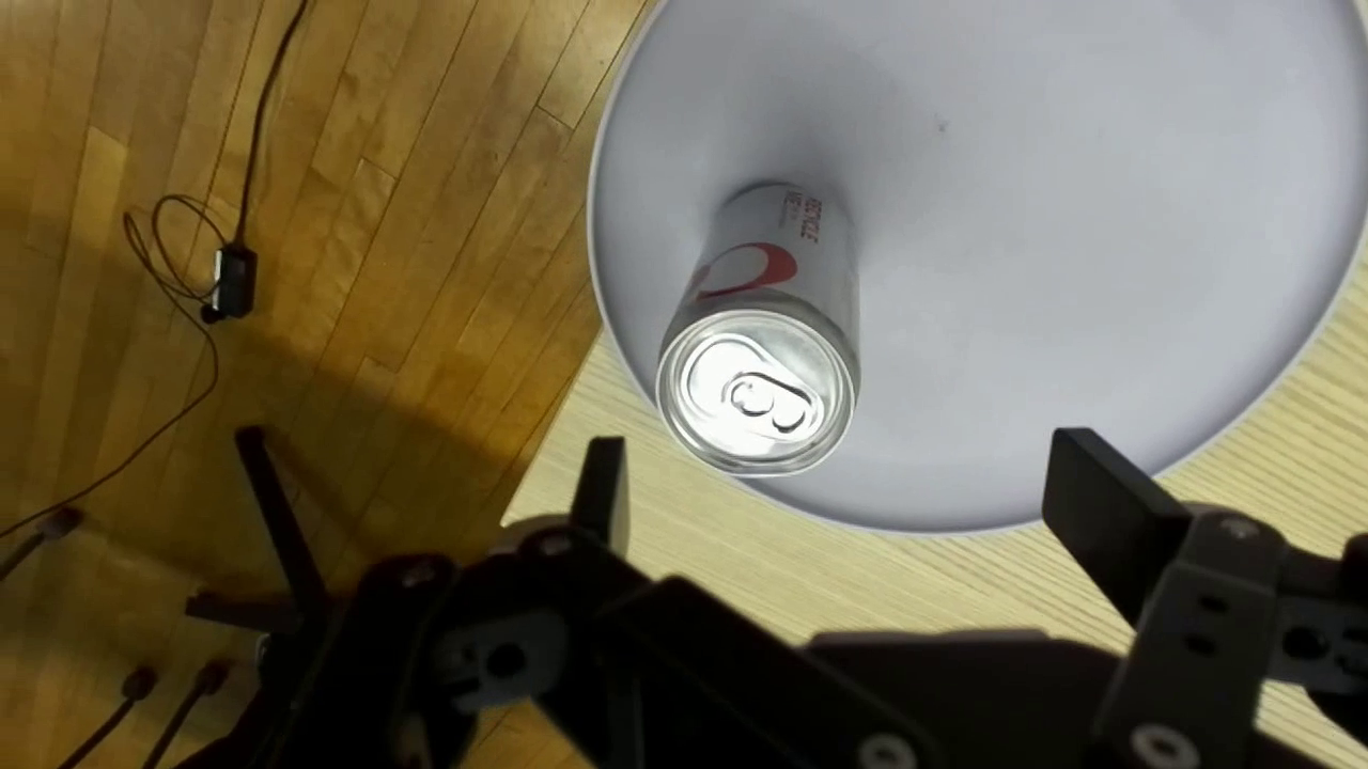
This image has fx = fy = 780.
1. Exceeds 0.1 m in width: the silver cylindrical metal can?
No.
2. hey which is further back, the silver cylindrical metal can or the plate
plate
